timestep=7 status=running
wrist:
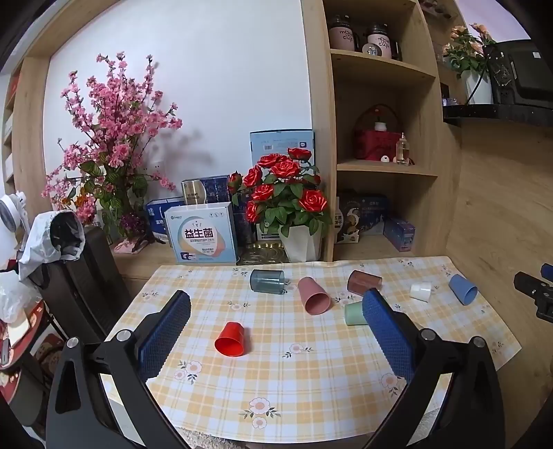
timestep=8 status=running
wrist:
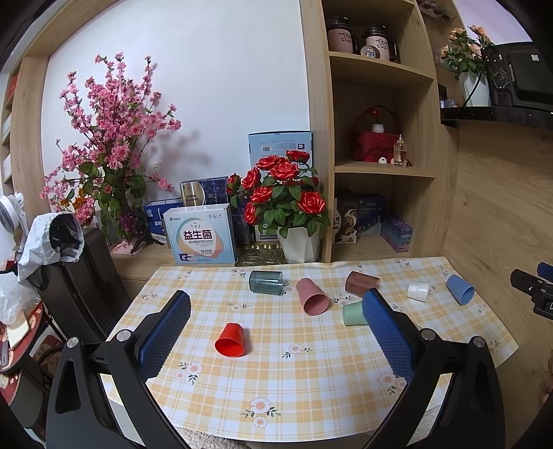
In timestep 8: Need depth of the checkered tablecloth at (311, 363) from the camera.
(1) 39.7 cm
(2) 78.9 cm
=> (1) 39.7 cm
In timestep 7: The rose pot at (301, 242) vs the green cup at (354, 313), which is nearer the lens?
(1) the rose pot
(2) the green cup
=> (2) the green cup
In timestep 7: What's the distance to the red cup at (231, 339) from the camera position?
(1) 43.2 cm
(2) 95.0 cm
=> (1) 43.2 cm
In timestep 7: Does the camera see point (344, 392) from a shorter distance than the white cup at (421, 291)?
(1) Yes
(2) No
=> (1) Yes
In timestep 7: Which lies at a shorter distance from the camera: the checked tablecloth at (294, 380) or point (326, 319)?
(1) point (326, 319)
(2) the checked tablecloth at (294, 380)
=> (2) the checked tablecloth at (294, 380)
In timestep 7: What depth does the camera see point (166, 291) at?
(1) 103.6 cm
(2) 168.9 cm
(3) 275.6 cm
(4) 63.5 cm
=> (4) 63.5 cm
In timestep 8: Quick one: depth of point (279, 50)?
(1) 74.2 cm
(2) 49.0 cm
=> (1) 74.2 cm
